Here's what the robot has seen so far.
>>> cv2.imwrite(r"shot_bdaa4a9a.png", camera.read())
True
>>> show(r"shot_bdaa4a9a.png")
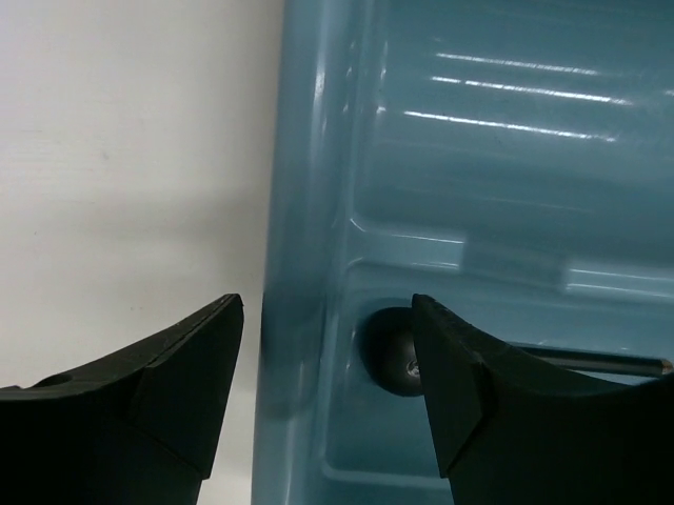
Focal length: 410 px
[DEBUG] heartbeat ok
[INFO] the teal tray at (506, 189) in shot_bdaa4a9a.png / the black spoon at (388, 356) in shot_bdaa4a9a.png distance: 4.0 inches
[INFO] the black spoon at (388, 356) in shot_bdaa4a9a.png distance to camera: 8.1 inches
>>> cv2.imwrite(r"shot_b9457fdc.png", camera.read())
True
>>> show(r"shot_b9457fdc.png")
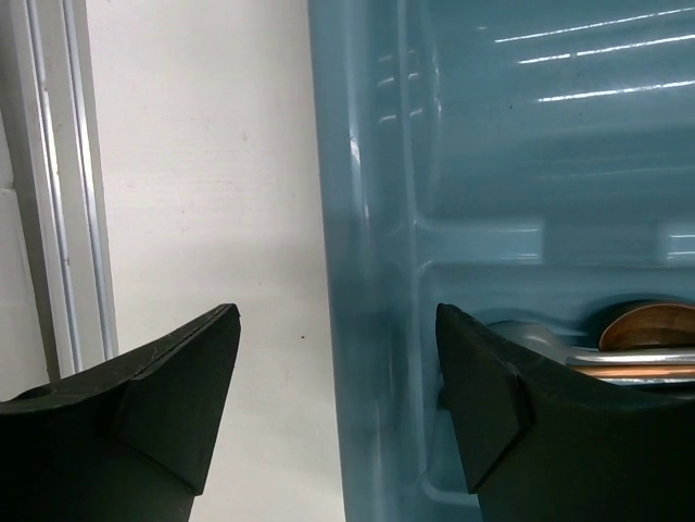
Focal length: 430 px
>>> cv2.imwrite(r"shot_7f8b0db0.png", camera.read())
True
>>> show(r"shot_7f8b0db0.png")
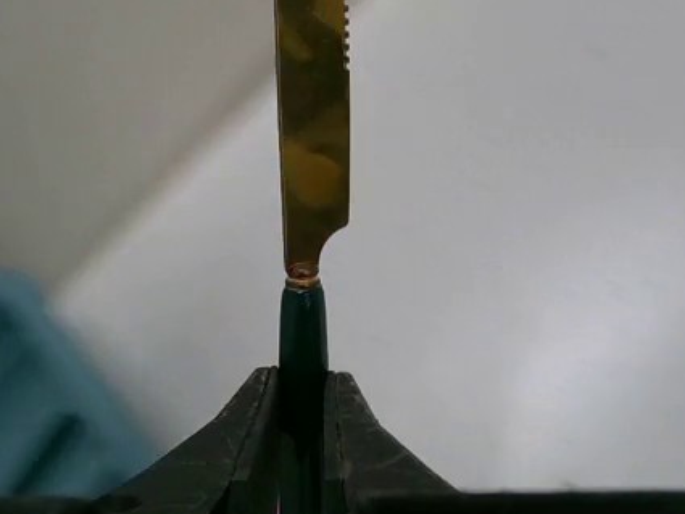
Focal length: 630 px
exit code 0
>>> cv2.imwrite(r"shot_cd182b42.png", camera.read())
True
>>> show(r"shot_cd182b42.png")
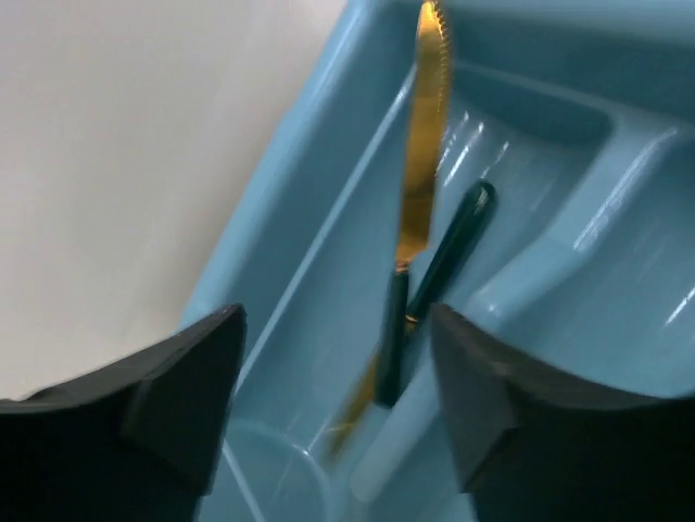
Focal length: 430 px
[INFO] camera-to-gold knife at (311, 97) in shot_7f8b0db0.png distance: 4.4 inches
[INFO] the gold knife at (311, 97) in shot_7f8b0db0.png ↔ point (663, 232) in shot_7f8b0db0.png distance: 12.9 inches
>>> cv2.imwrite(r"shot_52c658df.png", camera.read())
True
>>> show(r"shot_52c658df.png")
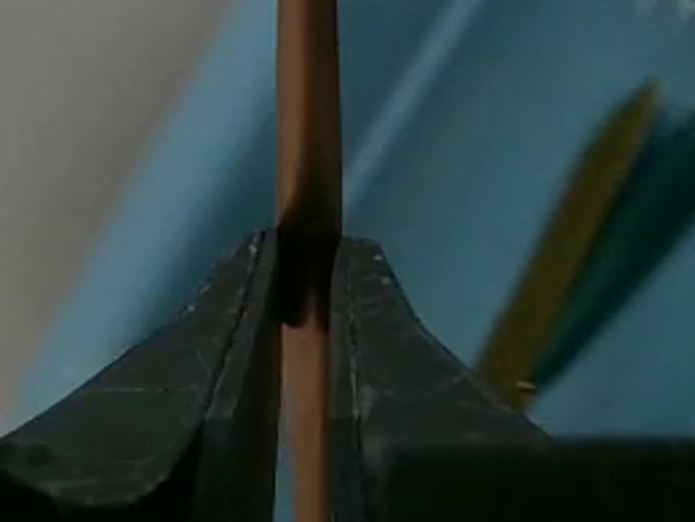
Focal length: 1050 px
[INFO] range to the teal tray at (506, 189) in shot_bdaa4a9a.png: 7.9 inches
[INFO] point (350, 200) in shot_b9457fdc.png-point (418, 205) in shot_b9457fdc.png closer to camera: Point (350, 200) in shot_b9457fdc.png
